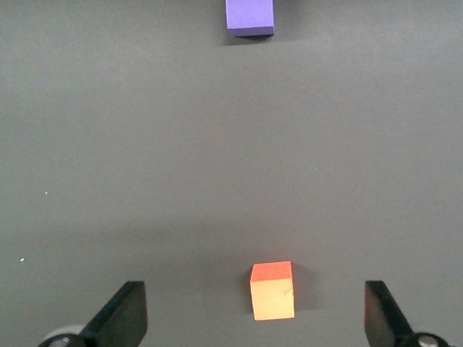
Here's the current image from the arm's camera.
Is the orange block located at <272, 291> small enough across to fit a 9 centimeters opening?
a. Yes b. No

a. Yes

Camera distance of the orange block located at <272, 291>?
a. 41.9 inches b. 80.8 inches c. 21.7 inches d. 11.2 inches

c. 21.7 inches

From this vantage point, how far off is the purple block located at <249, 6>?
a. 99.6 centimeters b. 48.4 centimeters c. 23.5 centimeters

b. 48.4 centimeters

